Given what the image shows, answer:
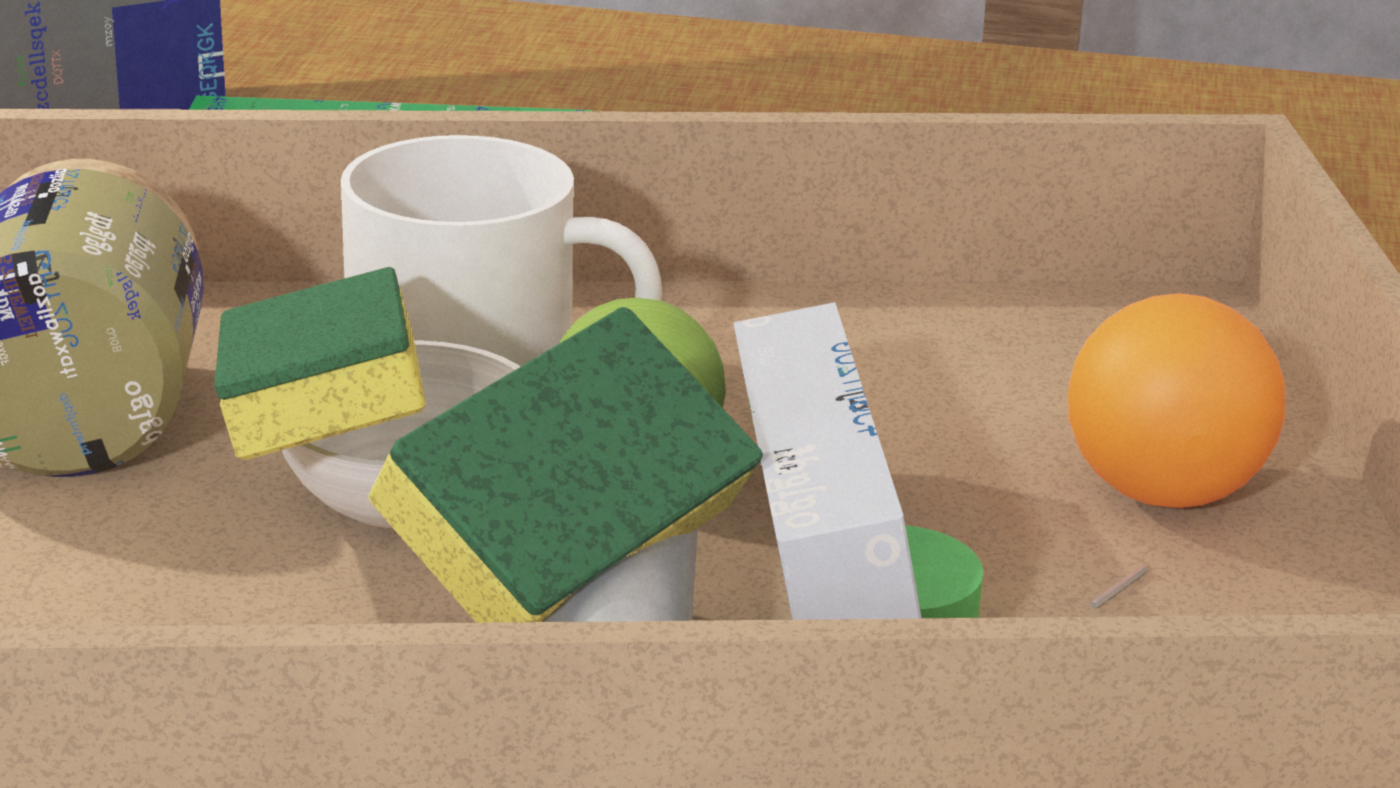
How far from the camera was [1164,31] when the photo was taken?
3.686 meters

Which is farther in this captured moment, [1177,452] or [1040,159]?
[1040,159]

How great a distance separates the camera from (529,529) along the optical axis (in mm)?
762

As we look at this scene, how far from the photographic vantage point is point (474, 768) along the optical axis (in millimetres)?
732

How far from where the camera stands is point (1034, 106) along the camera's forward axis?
51.17 inches

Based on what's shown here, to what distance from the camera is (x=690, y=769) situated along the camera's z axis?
73.7cm

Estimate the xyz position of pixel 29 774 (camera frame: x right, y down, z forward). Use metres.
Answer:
(-0.186, 0.106, 0.723)

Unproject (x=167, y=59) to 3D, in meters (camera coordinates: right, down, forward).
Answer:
(-0.249, -0.156, 1.216)

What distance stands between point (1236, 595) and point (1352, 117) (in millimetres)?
485

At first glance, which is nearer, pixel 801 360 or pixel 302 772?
pixel 302 772

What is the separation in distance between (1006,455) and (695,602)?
0.159 meters

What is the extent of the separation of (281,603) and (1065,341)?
35.8cm

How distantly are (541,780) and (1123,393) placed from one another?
27.5 centimetres

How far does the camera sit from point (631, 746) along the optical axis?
28.82 inches

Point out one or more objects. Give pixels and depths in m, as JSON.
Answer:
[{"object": "box", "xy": [825, 471], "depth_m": 0.797}]

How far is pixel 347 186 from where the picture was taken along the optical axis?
3.175ft

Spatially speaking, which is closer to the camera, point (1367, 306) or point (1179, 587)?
point (1179, 587)

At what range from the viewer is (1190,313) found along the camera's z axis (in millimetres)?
906
